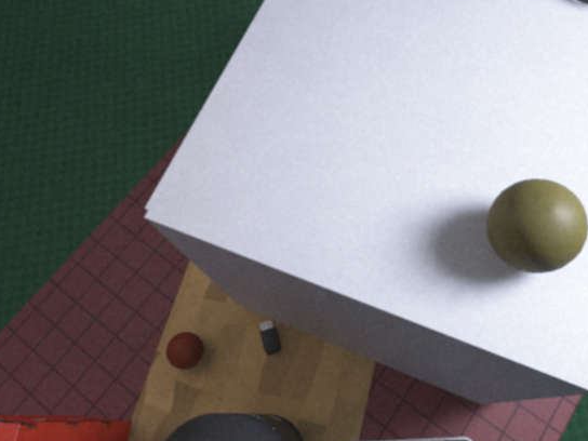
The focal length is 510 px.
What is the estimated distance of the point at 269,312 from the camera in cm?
58.5

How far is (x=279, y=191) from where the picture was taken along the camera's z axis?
0.359 metres

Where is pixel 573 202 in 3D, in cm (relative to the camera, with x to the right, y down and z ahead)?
(15.7, -1.0, 27.5)

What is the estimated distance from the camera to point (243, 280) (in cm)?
44.3

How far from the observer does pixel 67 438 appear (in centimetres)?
48.1

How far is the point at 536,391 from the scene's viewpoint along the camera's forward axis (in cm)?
36.3

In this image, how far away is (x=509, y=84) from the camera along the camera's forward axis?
0.368 metres

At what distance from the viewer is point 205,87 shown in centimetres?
154.4

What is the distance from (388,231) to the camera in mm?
339

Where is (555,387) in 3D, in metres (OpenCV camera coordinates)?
(0.170, 0.109, 0.323)

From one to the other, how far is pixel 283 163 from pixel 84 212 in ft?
3.968

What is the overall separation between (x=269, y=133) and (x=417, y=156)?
4.31 inches

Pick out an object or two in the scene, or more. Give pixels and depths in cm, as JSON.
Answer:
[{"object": "ball", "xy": [537, 226], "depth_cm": 27.3}]
